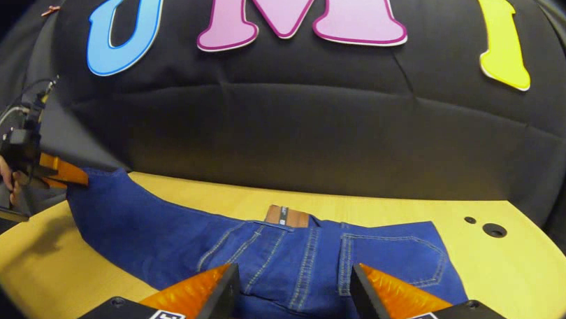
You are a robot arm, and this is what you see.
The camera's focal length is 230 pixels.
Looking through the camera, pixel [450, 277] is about 16.0 centimeters away.
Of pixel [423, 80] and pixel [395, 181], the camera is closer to pixel [423, 80].
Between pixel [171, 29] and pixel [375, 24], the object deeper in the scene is pixel [171, 29].
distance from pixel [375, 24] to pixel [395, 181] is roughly 33.3 centimeters
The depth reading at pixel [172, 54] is 36.6 centimeters.
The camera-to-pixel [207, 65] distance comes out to 36.8 centimeters.
